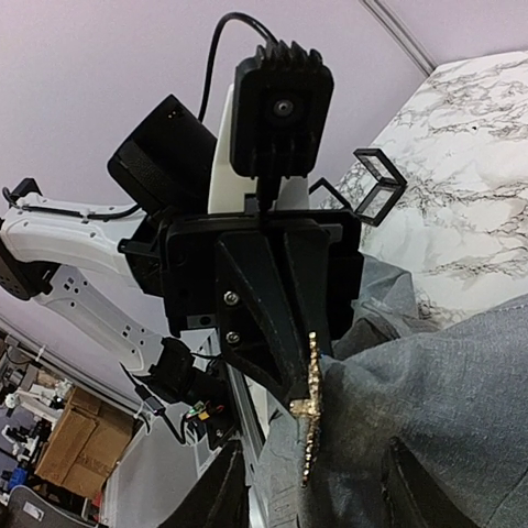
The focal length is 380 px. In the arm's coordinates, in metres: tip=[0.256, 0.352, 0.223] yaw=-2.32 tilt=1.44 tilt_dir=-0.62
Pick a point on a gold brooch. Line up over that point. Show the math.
Gold brooch: at (308, 409)
Going straight down, the gripper lands at: (324, 460)
Gap right in the image: about 0.008 m, ignoring height (the point only appears left of the landing spot because of the viewpoint)
Gap up in the image: about 0.007 m
Image right, in the arm's axes = (cos(yaw), sin(yaw)) = (cos(-2.32), sin(-2.32)) = (-0.681, -0.732)
Image up, in the arm's axes = (-sin(yaw), cos(yaw)) = (0.732, -0.681)
Move = gap right * image right + gap up * image up = 0.008 * (-0.681, -0.732) + 0.007 * (0.732, -0.681) = (0.000, -0.011) m
Target = tip + move = (0.256, 0.352) + (0.000, -0.011) = (0.256, 0.341) m
Length of the move = sqrt(0.000^2 + (-0.011)^2) = 0.011 m
Already lined up (within 0.02 m)? 0.011 < 0.02, so yes
